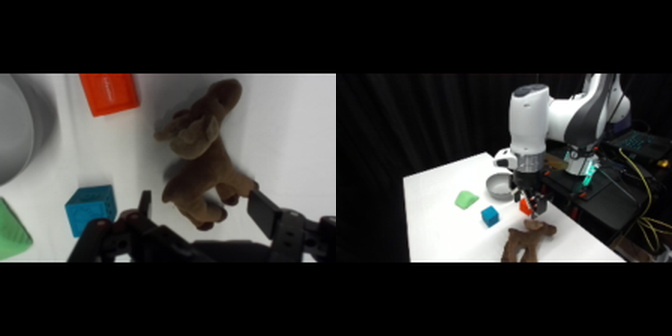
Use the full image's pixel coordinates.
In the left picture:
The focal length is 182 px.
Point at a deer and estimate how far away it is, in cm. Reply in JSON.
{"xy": [204, 161], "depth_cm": 24.3}
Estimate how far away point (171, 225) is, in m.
0.331
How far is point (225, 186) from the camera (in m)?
0.284
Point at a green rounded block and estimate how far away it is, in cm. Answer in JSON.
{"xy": [11, 231], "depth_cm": 29.2}
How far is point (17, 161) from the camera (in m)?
0.262
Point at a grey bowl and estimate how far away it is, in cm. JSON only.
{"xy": [23, 128], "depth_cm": 26.5}
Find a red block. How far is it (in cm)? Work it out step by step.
Location: (110, 92)
Endpoints: (85, 96), (134, 84)
Size in pixels = sqrt((134 - 85)^2 + (96 - 84)^2) = 50 px
Physical size: about 5.7 cm
Distance = focal length * physical size / size in pixels = 182 * 5.7 / 50 = 20.7 cm
